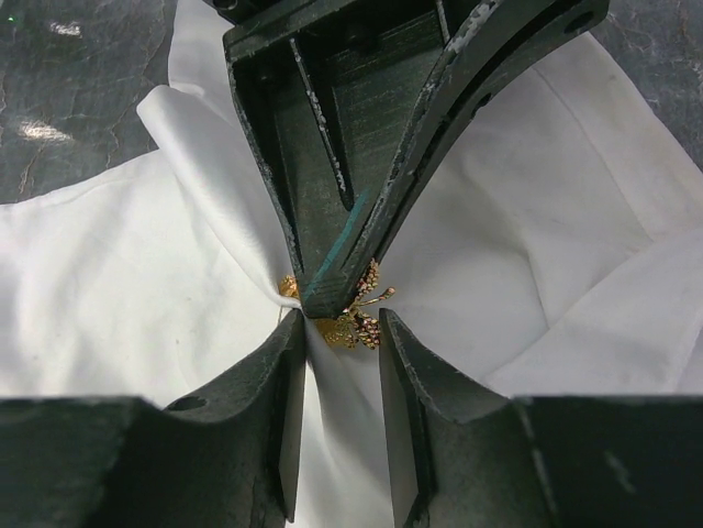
The distance between the lens and the shirt @ [133, 276] is 21.8 cm.
Between the spot at pixel [412, 196] and the brooch @ [361, 319], the nearer to the camera turns out to be the spot at pixel [412, 196].
The distance between the lens and the spot at pixel [360, 466] is 17.3 cm.
For the spot at pixel [123, 45] versus the spot at pixel [443, 116], the deeper object is the spot at pixel [123, 45].
Along the camera's viewing axis, the spot at pixel [144, 128] is 24.8 cm out.
The camera sees the spot at pixel [390, 31] at a depth of 11.6 cm.
From the lens, the spot at pixel [424, 180] is about 12.9 cm away.
